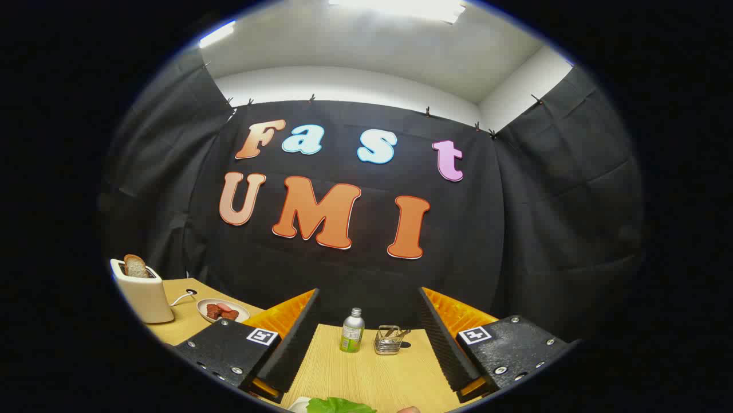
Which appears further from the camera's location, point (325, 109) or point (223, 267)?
point (325, 109)

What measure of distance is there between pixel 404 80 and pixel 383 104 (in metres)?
0.634

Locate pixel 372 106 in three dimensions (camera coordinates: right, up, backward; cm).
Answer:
(-0.3, 80.7, -105.2)

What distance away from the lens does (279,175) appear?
872 millimetres

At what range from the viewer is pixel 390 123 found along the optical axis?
3.340 ft

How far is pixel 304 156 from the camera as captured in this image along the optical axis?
90.9cm

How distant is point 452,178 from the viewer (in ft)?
3.076

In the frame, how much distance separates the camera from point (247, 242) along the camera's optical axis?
0.776 m

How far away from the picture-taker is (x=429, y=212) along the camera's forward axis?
0.874 m

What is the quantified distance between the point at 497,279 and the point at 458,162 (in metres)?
0.792

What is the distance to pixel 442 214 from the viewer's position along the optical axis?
87.6 cm

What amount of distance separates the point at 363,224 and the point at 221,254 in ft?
2.638

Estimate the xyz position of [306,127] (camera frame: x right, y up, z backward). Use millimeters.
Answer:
(-396, 596, -965)

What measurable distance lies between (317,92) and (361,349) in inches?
70.57

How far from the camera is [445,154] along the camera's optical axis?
0.978 meters

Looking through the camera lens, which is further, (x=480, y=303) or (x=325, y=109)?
(x=325, y=109)

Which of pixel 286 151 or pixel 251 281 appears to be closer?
pixel 251 281
